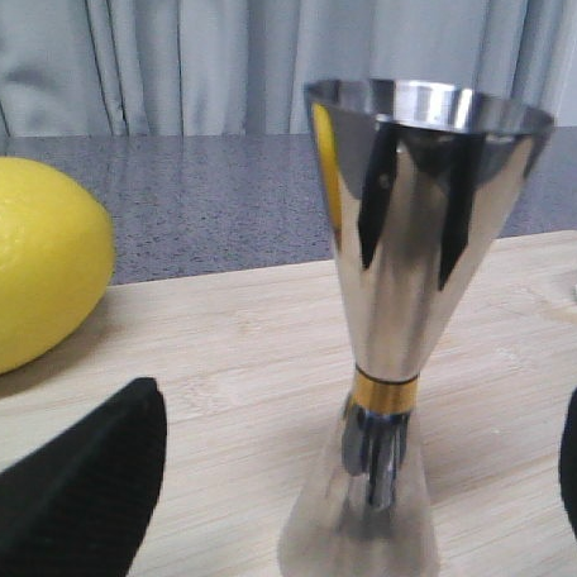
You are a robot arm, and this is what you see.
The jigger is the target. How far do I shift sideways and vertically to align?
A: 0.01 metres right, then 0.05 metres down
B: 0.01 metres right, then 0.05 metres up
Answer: B
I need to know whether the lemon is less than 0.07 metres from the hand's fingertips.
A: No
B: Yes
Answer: A
